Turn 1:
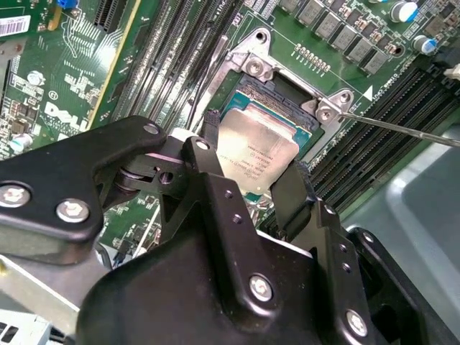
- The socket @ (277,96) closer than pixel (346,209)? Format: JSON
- {"value": true}
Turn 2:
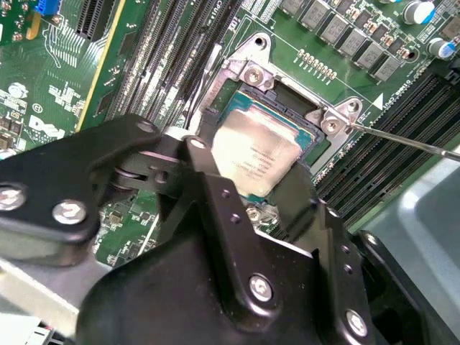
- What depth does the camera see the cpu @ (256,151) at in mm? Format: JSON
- {"value_mm": 146}
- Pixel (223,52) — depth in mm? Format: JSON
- {"value_mm": 130}
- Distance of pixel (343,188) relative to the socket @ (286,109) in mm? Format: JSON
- {"value_mm": 62}
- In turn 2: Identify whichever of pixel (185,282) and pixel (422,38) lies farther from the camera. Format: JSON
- {"value": "pixel (422,38)"}
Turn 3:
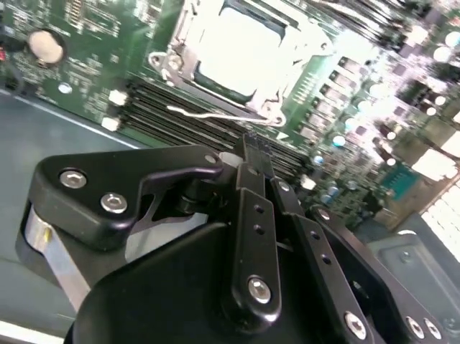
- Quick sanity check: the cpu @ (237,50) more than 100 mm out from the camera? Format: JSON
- {"value": true}
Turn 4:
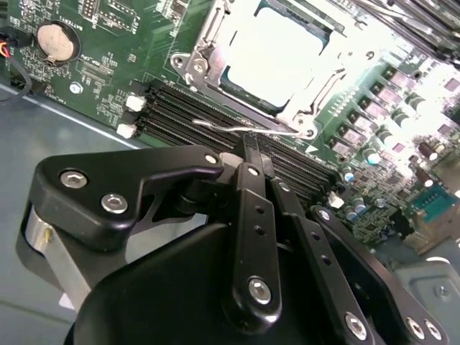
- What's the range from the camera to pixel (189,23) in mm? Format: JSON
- {"value_mm": 156}
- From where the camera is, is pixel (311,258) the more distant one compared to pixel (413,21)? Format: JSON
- {"value": false}
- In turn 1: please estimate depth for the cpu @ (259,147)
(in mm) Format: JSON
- {"value_mm": 145}
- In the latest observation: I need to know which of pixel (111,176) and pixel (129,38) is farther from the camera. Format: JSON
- {"value": "pixel (129,38)"}
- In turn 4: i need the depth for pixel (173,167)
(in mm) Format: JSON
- {"value_mm": 96}
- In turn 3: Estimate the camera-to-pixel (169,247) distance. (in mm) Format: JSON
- {"value_mm": 72}
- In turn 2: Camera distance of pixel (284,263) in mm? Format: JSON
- {"value_mm": 82}
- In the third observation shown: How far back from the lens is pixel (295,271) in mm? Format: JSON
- {"value_mm": 83}
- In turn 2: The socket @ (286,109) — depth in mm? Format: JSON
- {"value_mm": 142}
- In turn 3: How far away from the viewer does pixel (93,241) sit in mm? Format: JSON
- {"value_mm": 68}
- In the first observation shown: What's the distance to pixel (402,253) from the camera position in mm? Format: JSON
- {"value_mm": 154}
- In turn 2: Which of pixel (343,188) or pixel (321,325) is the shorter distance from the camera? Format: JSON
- {"value": "pixel (321,325)"}
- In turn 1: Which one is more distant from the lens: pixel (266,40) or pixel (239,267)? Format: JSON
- {"value": "pixel (266,40)"}
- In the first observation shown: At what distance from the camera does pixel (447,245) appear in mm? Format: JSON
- {"value_mm": 137}
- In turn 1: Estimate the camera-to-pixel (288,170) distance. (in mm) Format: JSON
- {"value_mm": 152}
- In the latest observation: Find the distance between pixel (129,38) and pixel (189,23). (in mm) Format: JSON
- {"value_mm": 36}
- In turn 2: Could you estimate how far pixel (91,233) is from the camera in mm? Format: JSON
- {"value_mm": 60}
